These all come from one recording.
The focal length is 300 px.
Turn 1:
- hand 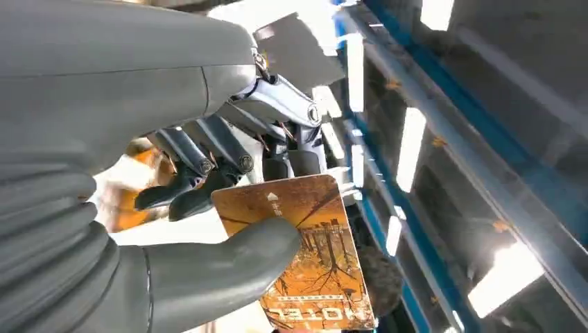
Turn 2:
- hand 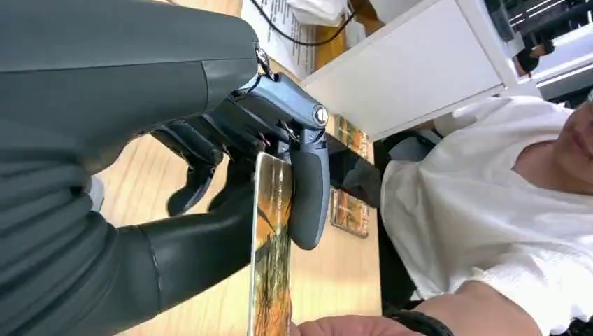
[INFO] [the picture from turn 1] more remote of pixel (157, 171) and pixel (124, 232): pixel (157, 171)
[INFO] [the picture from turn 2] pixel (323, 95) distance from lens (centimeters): 45.6
